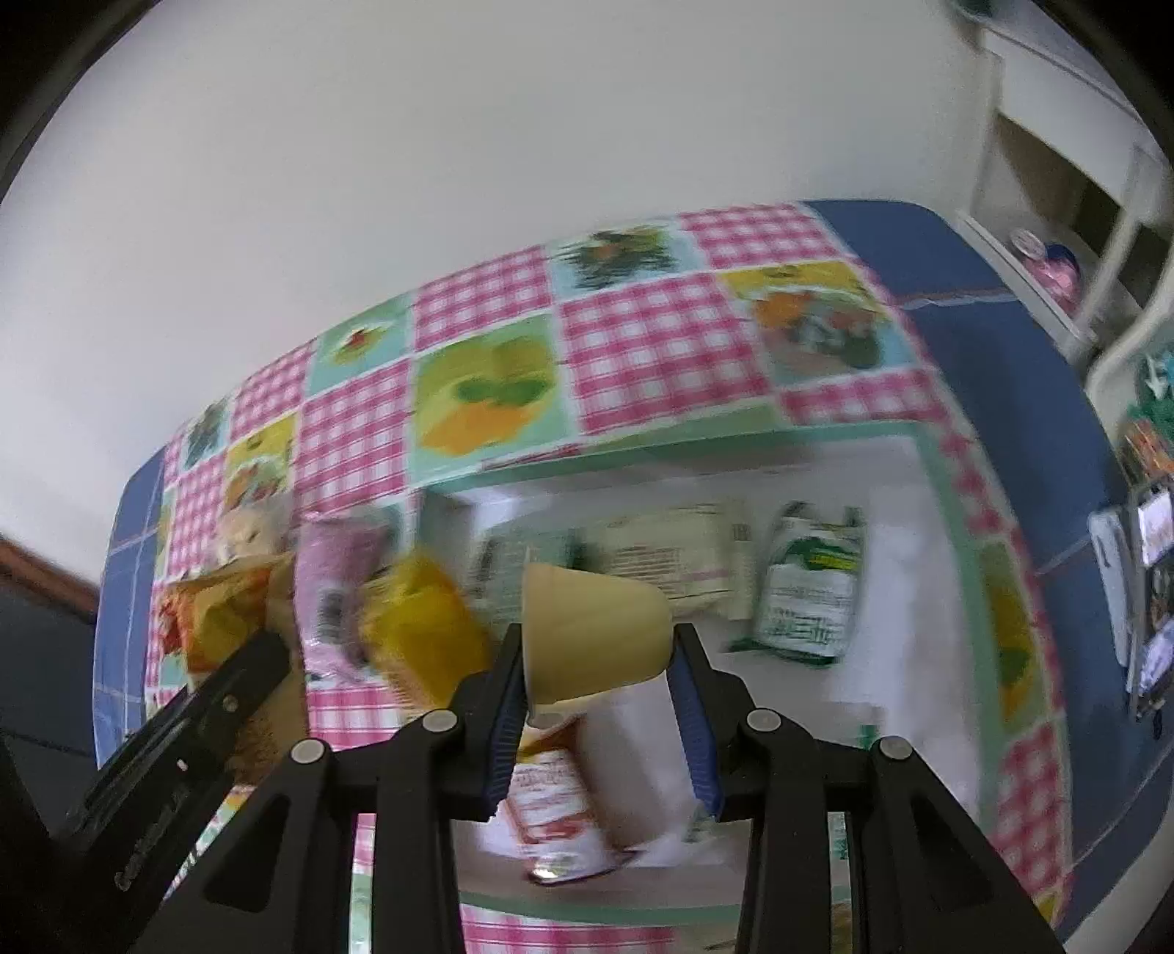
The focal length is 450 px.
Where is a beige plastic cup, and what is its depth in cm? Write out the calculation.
Location: (595, 631)
Endpoints: (524, 637), (673, 626)
Size in pixels = √((673 - 524)² + (637 - 626)²) = 149 px
True size ≈ 3.7 cm
Distance = focal length × true size / size in pixels = 450 × 3.7 / 149 = 11.2 cm
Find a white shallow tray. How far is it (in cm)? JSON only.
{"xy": [903, 558], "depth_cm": 19.8}
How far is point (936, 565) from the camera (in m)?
0.190
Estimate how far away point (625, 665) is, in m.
0.107
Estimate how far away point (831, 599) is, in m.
0.179
